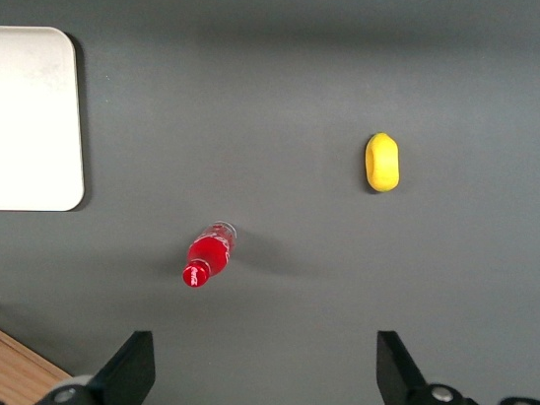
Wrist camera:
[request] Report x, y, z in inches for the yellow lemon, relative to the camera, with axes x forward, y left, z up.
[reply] (21.2, -5.4, 2.6)
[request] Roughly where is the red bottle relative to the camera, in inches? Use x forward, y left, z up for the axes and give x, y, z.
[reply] (18.0, 3.6, -2.2)
